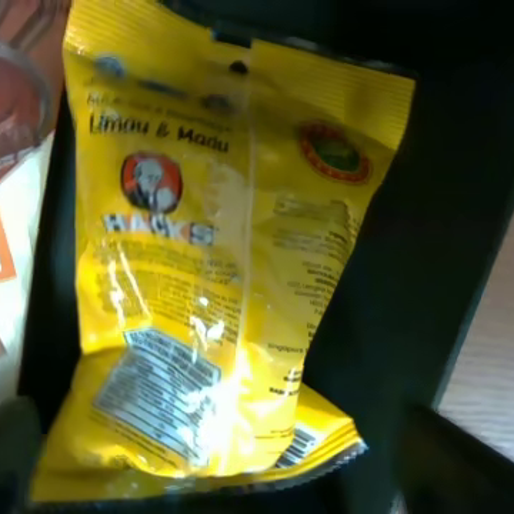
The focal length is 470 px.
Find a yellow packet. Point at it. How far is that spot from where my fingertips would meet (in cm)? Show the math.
Where the fingertips would meet: at (206, 421), depth ~ 9.5 cm
Yellow packet: at (240, 137), depth ~ 13.0 cm
Ahead = object depth - fingertip depth = 13.0 - 9.5 = 3.5 cm
Right of the fingertips ~ 0.9 cm
Down from the fingertips ~ -6.7 cm
Distance = sqrt(ahead**2 + right**2 + down**2) = sqrt(3.5**2 + 0.9**2 + (-6.7)**2) = 7.6 cm
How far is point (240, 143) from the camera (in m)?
0.13
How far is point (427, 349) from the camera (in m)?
0.13
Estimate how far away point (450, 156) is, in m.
0.13
